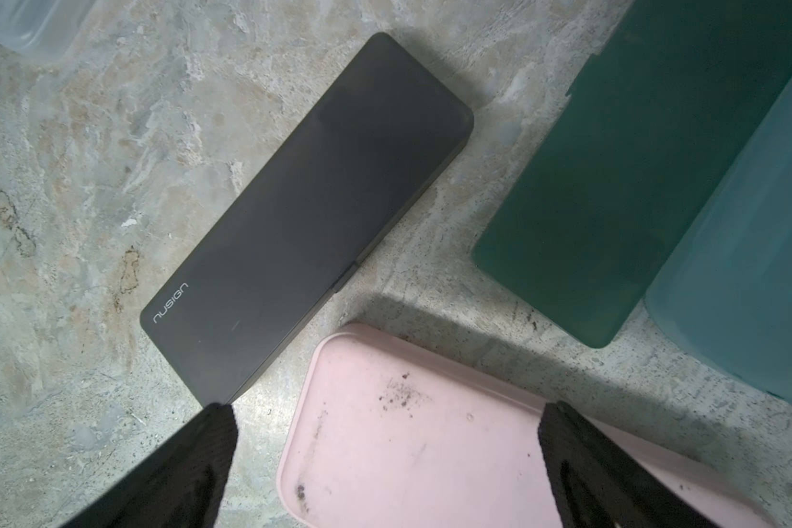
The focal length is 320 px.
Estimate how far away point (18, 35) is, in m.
0.214
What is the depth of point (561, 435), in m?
0.085
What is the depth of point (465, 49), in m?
0.180
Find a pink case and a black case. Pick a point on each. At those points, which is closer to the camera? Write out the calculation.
Pink case: at (412, 441), depth ≈ 14.5 cm
Black case: at (307, 211), depth ≈ 16.8 cm
Depths: 14.5 < 16.8
Closer: pink case
